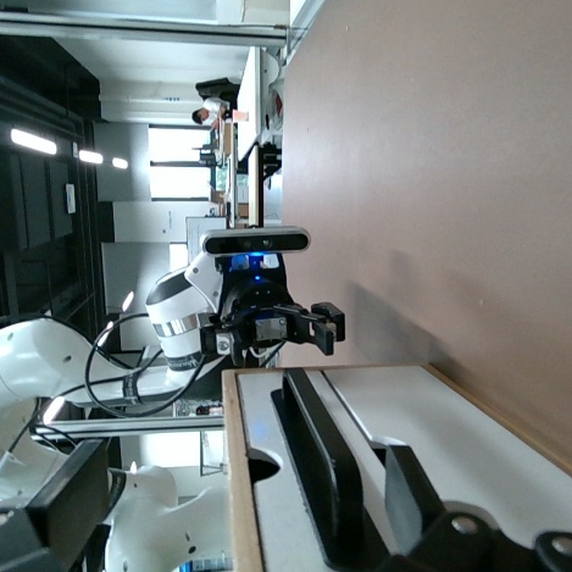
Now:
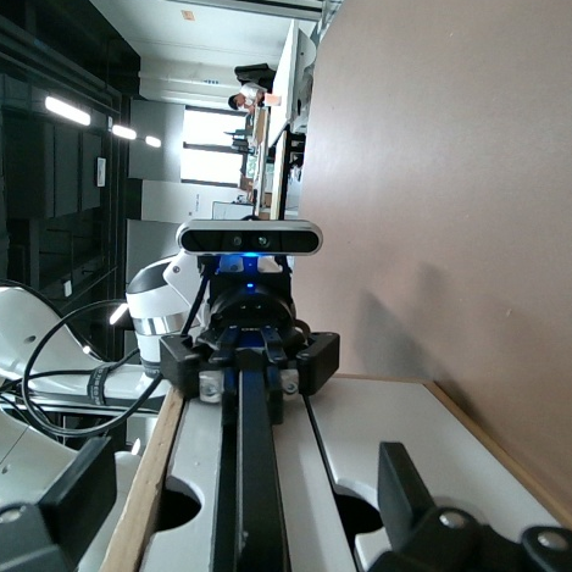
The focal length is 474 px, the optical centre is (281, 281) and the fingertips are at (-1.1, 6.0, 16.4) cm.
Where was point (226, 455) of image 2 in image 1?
[286, 426]
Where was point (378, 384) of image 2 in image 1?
[382, 369]
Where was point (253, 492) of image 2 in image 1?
[326, 439]
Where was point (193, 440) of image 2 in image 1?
[257, 420]
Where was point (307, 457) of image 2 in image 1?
[343, 423]
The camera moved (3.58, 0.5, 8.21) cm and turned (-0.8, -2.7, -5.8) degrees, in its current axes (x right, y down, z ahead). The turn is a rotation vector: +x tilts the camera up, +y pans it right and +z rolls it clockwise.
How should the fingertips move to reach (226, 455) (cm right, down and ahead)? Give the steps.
Match in image 1: (286, 426)
Lens distortion: small
With the camera's turn undone = (286, 426) rotated by (0.8, 2.7, 5.8) degrees = (294, 420)
Shift in x = 294 - 226 = 68 px
Pixels from centre = 294 - 281 = 13 px
Depth = (focal length * move right - pixels from centre * move ahead) / shift = (474 * 3.58 - 13 * 8.21) / 68 = (1696.92 - 106.73) / 68 = 1590.19 / 68 = 23.4 cm
Right of the camera = (x - centre x) * depth / focal length = (226 - 281) * 23.4 / 474 = -2.7 cm
Down from the camera = (y - centre y) * depth / focal length = (455 - 281) * 23.4 / 474 = 8.6 cm
From the fingertips = (right, down, depth) - fingertips = (-2.7, 8.6, 23.4) - (-1.1, 6.0, 16.4) = (-1.6, 2.6, 7.0) cm
Would the fingertips close on that exact spot? no
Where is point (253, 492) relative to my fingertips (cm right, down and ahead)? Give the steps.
Match in image 1: (326, 439)
Lens distortion: small
With the camera's turn undone = (326, 439) rotated by (0.8, 2.7, 5.8) degrees = (332, 437)
Shift in x = 332 - 253 = 79 px
Pixels from centre = 332 - 281 = 51 px
Depth = (focal length * move right - pixels from centre * move ahead) / shift = (474 * 3.58 - 51 * 8.21) / 79 = (1696.92 - 418.71) / 79 = 1278.21 / 79 = 16.2 cm
Right of the camera = (x - centre x) * depth / focal length = (253 - 281) * 16.2 / 474 = -1.0 cm
Down from the camera = (y - centre y) * depth / focal length = (492 - 281) * 16.2 / 474 = 7.2 cm
From the fingertips = (right, down, depth) - fingertips = (-1.0, 7.2, 16.2) - (-1.1, 6.0, 16.4) = (0.1, 1.2, -0.2) cm
Would the fingertips close on that exact spot? maybe
